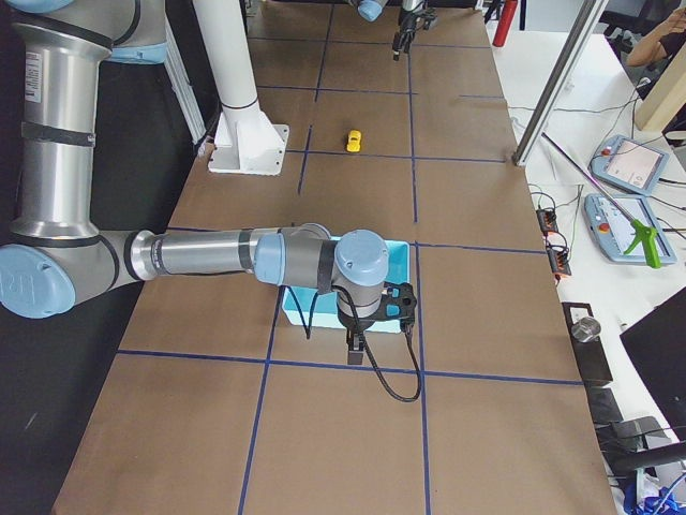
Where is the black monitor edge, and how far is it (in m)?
(655, 344), 0.905 m
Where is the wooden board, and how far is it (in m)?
(666, 97), 1.600 m
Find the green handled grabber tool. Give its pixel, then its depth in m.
(646, 234), 1.242 m
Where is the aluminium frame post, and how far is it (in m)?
(557, 85), 1.174 m
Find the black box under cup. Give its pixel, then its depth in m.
(592, 362), 1.060 m
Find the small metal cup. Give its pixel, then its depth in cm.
(586, 328), 108.8 cm
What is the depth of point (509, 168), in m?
1.430
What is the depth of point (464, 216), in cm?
130.8
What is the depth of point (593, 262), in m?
1.326
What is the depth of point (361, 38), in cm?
197.2
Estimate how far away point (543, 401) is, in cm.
96.8
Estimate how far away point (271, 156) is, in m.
1.450
